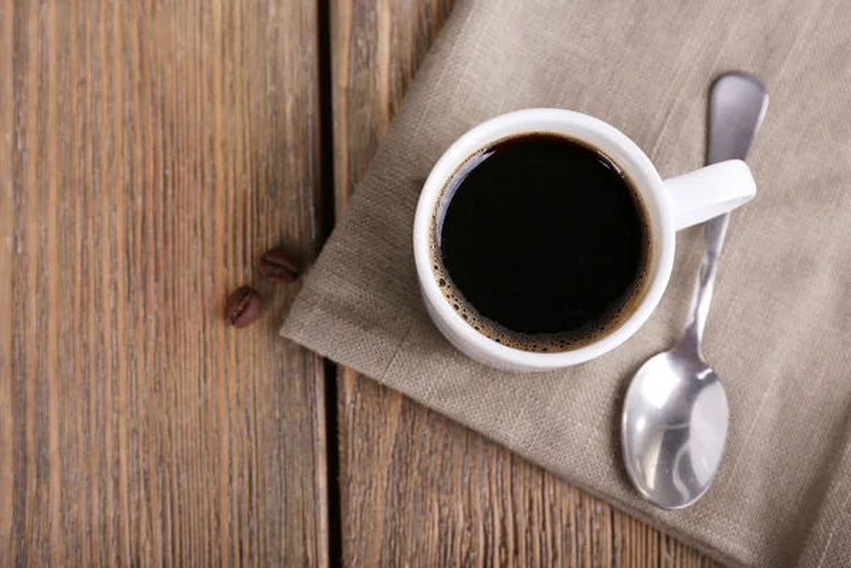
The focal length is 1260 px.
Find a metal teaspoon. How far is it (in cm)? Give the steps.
Location: (681, 375)
Opposite edges: (660, 503), (741, 73)
Span in the image = sqrt((741 - 660)**2 + (503 - 73)**2) = 438 px
Real span ~ 13.5 cm
Depth = focal length * real span / span in the image = 1260 * 13.5 / 438 = 38.8 cm
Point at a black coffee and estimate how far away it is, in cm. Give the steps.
Location: (541, 242)
Opposite edges: (455, 173), (629, 313)
Span in the image = sqrt((629 - 455)**2 + (313 - 173)**2) = 223 px
Real span ~ 6.5 cm
Depth = focal length * real span / span in the image = 1260 * 6.5 / 223 = 36.7 cm
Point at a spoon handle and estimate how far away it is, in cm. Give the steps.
Location: (722, 146)
Opposite edges: (694, 351), (742, 73)
Span in the image = sqrt((742 - 694)**2 + (351 - 73)**2) = 282 px
Real span ~ 8.7 cm
Depth = focal length * real span / span in the image = 1260 * 8.7 / 282 = 38.9 cm
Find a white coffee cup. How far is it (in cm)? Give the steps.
Location: (653, 190)
Opposite edges: (420, 281), (746, 165)
Span in the image = sqrt((746 - 420)**2 + (281 - 165)**2) = 346 px
Real span ~ 9.5 cm
Depth = focal length * real span / span in the image = 1260 * 9.5 / 346 = 34.6 cm
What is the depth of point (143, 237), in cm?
41.5
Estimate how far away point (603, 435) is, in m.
0.391
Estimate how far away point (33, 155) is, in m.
0.418
